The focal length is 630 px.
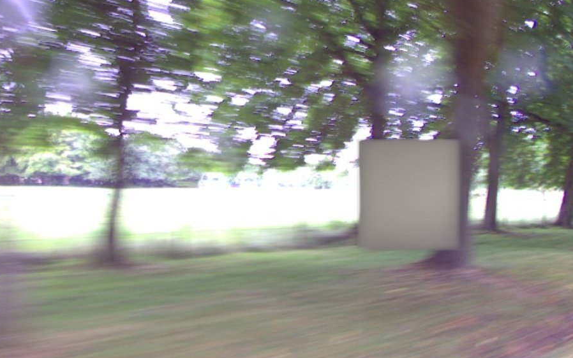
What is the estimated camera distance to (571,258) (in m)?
15.8

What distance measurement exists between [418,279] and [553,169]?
27994 mm

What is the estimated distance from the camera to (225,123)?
1536cm

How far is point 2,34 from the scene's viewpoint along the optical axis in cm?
576

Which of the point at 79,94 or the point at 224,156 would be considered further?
the point at 224,156

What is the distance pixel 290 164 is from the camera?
74.7 feet

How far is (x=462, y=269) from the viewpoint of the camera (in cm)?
1261

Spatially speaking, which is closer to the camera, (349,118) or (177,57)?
(177,57)

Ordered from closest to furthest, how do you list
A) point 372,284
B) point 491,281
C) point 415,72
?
point 372,284
point 491,281
point 415,72

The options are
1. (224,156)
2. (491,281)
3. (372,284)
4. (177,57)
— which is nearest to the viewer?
(372,284)

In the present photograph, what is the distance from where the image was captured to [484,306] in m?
10.1

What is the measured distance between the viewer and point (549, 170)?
120ft

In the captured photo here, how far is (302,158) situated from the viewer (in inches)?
890

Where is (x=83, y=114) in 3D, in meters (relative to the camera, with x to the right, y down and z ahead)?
(-4.56, -1.43, 13.75)

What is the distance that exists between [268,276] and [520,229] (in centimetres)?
1922

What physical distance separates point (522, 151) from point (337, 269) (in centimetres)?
2717

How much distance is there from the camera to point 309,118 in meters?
23.9

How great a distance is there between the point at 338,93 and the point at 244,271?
39.4 feet

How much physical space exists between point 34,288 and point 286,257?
672cm

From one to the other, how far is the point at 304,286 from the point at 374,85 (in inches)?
434

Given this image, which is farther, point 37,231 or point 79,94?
point 37,231

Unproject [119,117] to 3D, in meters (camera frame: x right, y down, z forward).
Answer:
(-3.26, -1.18, 12.10)

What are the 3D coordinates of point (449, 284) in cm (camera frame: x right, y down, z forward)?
(264, 171, 1137)
